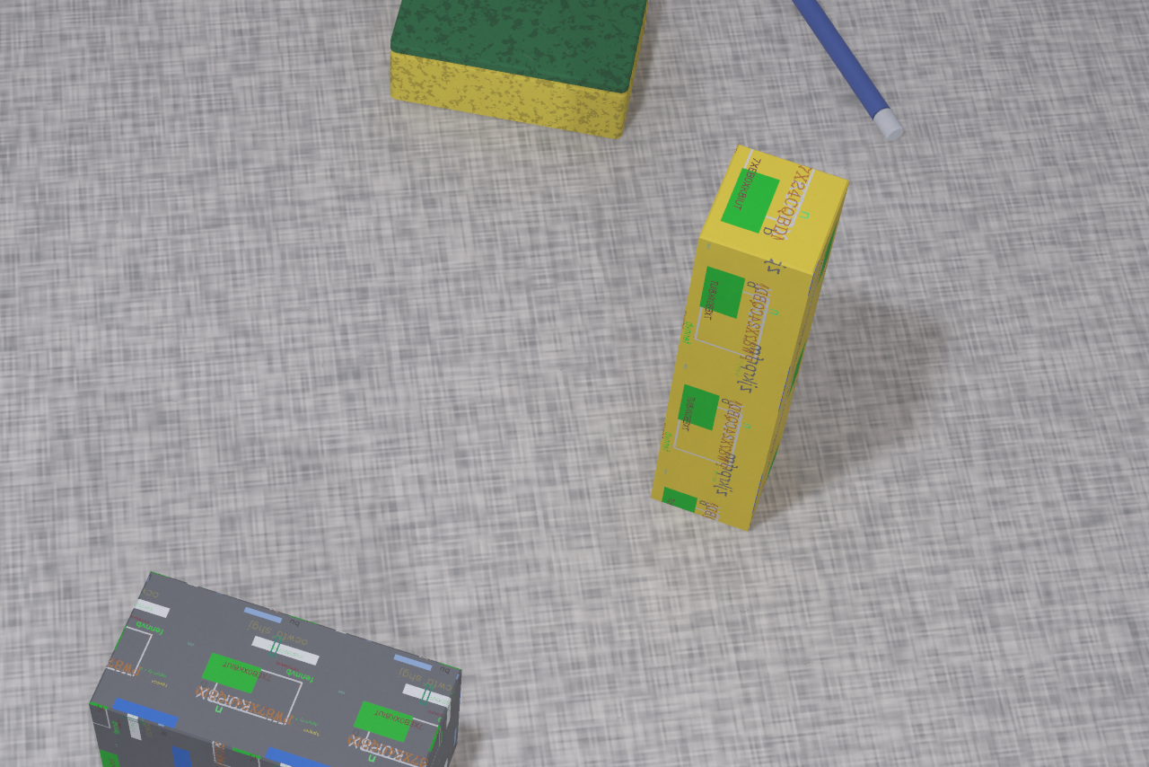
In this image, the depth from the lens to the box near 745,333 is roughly 95cm.
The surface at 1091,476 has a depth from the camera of 109cm.
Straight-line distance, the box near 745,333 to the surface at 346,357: 22cm.
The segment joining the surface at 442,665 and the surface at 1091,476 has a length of 32cm.
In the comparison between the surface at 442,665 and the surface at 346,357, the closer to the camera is the surface at 442,665.
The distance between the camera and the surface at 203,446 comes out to 107cm.
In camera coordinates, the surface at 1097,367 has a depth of 112cm.
